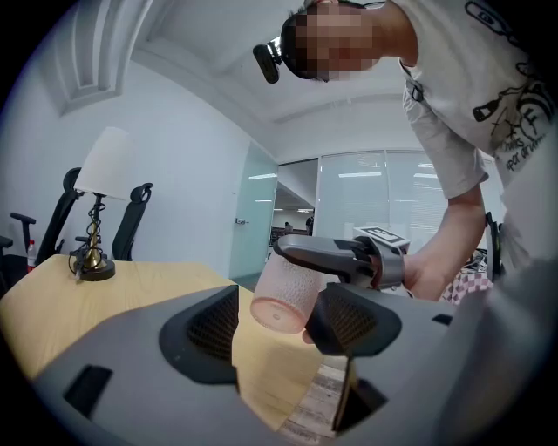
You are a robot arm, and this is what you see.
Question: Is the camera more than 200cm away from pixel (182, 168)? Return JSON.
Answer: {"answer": false}

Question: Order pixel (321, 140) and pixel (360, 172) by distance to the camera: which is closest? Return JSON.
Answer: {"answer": "pixel (360, 172)"}

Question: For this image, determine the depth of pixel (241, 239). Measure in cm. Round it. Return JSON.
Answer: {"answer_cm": 196}

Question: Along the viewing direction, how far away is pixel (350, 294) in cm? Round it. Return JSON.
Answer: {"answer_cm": 6}

